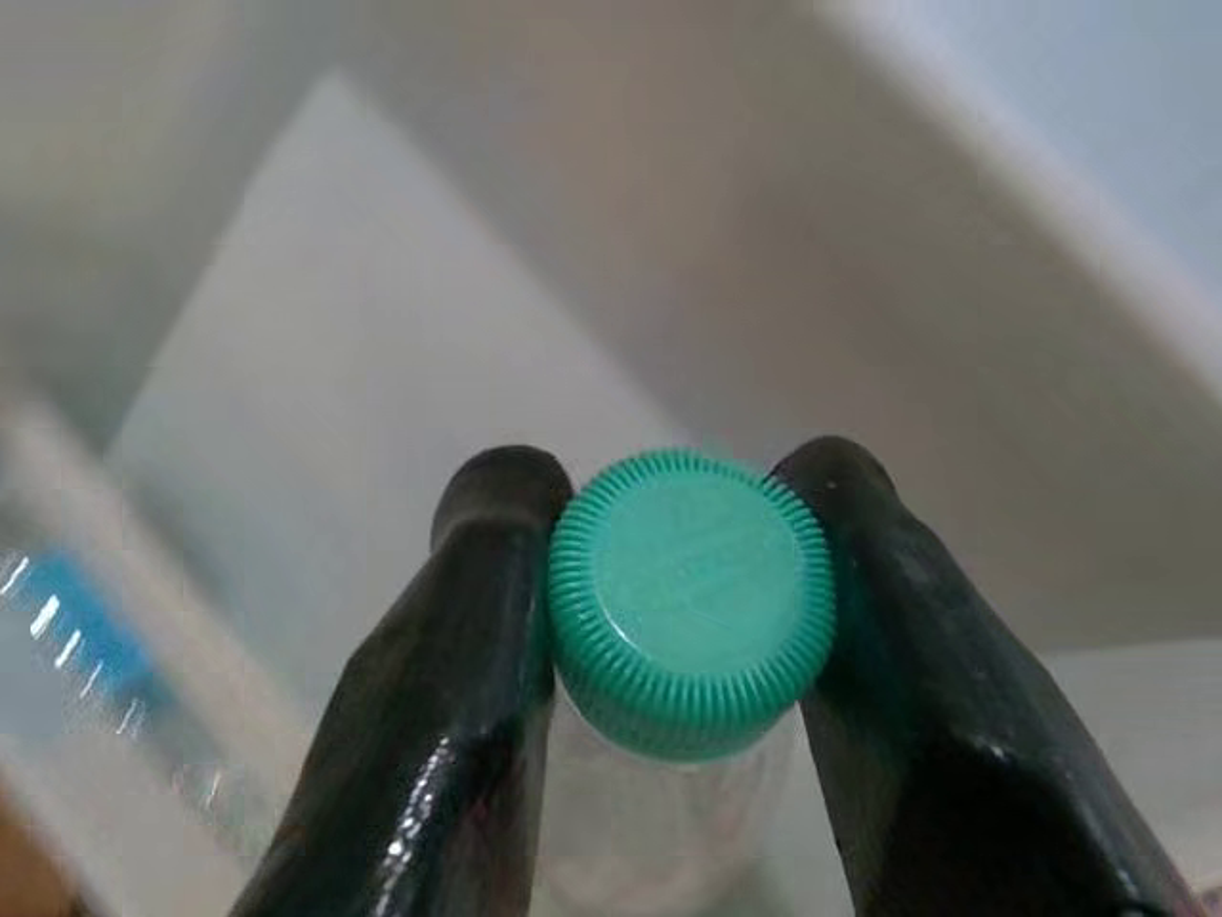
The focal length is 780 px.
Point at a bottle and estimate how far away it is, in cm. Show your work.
Position in the image: (692, 602)
Opposite edges: (563, 681), (807, 688)
Size in pixels = √((807 − 563)² + (688 − 681)²) = 244 px
Actual size ≈ 2.3 cm
Depth = focal length × actual size / size in pixels = 780 × 2.3 / 244 = 7.4 cm
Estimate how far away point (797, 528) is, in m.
0.08
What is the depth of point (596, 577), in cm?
7.4
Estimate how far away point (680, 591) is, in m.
0.07
